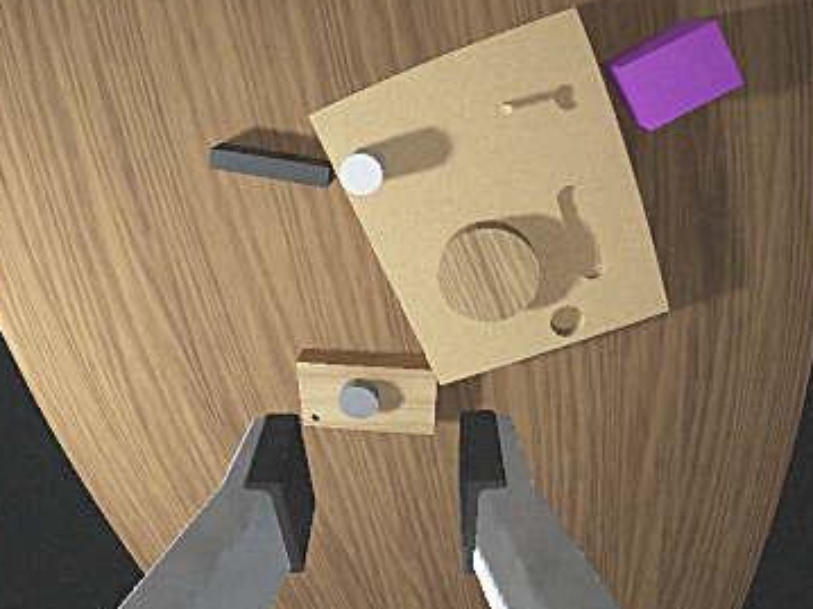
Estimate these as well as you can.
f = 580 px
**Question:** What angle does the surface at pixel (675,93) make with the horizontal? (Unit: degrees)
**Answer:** 0 deg

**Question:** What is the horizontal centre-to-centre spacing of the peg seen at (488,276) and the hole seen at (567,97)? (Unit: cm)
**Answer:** 10.2 cm

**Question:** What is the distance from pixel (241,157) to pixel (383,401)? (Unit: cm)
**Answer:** 18.0 cm

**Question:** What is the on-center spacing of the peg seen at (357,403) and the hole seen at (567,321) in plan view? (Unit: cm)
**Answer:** 14.2 cm

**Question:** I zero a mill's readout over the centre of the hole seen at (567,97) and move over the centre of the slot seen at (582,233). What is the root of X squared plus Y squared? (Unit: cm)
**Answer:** 7.4 cm

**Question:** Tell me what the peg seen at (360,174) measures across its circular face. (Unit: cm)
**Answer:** 2.1 cm

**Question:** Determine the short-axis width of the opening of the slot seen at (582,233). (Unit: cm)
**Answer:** 1.5 cm

